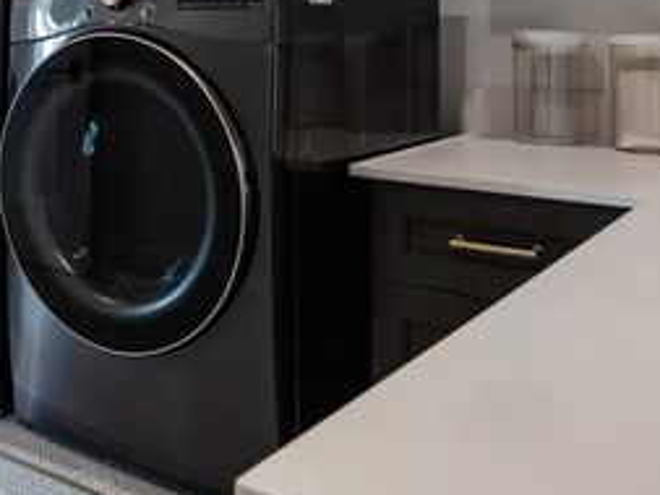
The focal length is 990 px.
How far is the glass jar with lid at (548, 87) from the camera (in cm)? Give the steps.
Endpoints: (549, 31), (540, 143)
Actual span ≈ 23.8 cm
Apparent span = √((549 - 540)² + (143 - 31)²) = 112 px
Distance = focal length × actual span / apparent span = 990 × 23.8 / 112 = 210.4 cm
